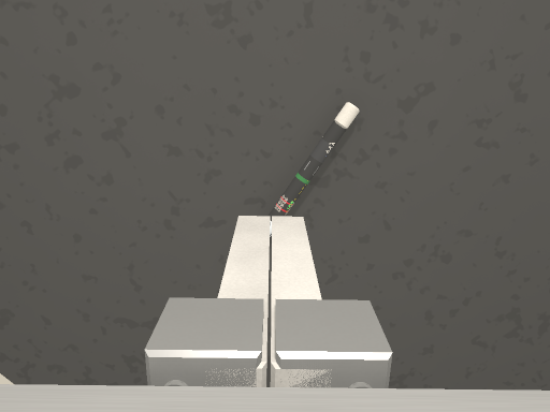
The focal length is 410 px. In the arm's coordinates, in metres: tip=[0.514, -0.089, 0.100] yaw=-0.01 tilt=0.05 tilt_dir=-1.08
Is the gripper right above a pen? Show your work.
Pen: at (314, 161)
Where the gripper would land: (268, 198)
Error right in the image ≈ 0.024 m
Error up in the image ≈ 0.023 m
Image right, in the arm's axes = (cos(yaw), sin(yaw)) = (cos(-0.01), sin(-0.01)) = (1.000, -0.010)
Image up, in the arm's axes = (-sin(yaw), cos(yaw)) = (0.010, 1.000)
Move = error right × image right + error up × image up = 0.024 × (1.000, -0.010) + 0.023 × (0.010, 1.000) = (0.024, 0.023) m
Goal = tip + move = (0.514, -0.089) + (0.024, 0.023) = (0.538, -0.066) m
Distance to move = √(0.024² + 0.023²) = 0.033 m
Lined up (within 0.02 m)? 0.033 ≥ 0.02, so no
